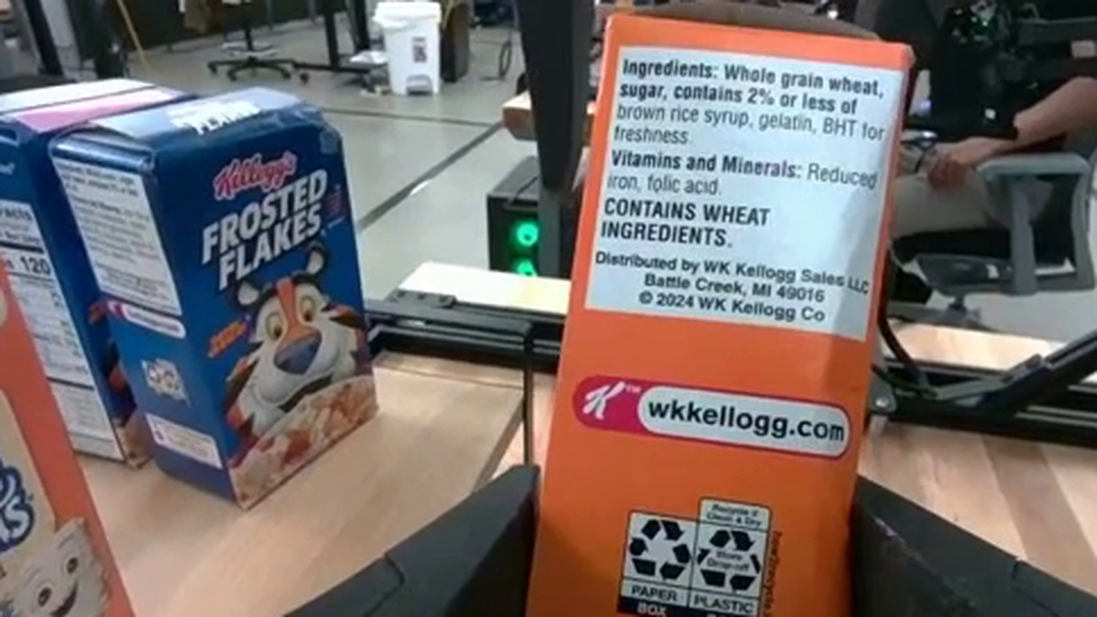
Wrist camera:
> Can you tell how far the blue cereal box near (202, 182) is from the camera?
8.2 in
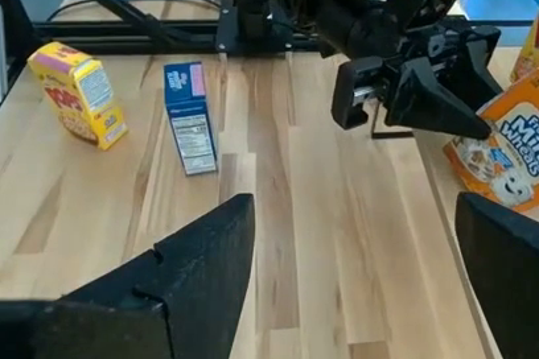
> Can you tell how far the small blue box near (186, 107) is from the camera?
18.0 in
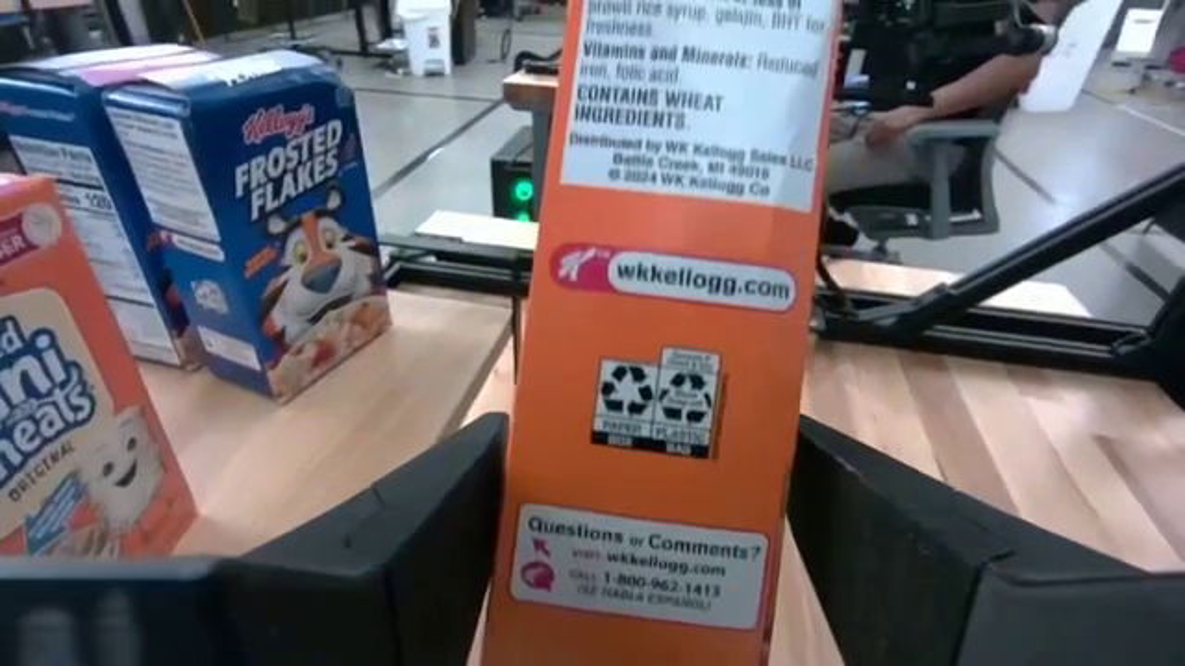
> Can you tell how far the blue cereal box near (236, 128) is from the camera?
8.0 in
